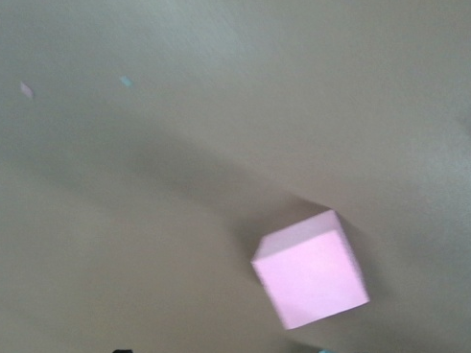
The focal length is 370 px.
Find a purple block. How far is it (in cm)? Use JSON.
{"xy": [305, 265], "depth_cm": 26.2}
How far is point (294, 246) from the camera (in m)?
0.26
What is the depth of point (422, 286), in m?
0.32
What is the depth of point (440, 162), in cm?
28.8
